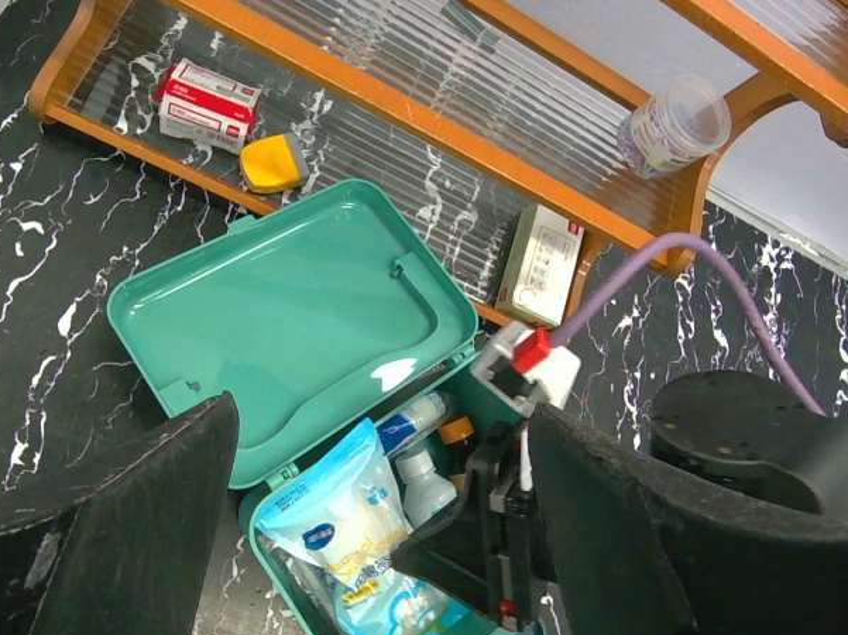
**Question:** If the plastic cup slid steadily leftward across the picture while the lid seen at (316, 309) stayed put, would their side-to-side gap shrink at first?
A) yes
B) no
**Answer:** A

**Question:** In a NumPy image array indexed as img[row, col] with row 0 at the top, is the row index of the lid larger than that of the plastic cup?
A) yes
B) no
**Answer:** A

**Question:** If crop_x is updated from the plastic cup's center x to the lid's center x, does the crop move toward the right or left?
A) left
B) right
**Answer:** A

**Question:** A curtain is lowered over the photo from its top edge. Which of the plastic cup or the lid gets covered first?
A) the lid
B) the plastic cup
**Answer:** B

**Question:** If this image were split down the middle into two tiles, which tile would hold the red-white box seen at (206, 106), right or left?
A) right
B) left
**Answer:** B

